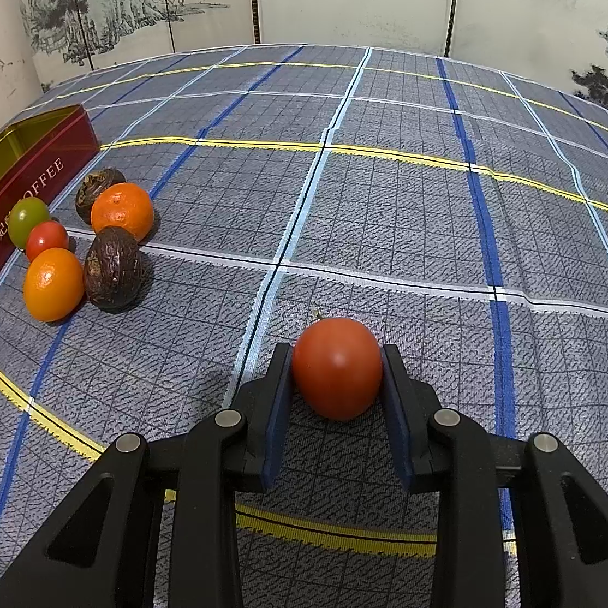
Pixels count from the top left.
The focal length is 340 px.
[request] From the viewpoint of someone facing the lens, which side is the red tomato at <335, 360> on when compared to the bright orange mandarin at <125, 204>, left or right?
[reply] left
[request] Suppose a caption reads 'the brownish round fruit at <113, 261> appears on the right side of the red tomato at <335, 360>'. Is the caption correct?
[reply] no
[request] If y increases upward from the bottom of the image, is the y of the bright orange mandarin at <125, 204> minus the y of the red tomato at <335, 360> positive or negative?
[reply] positive
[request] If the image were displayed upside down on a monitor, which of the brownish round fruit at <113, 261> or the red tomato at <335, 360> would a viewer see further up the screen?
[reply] the red tomato
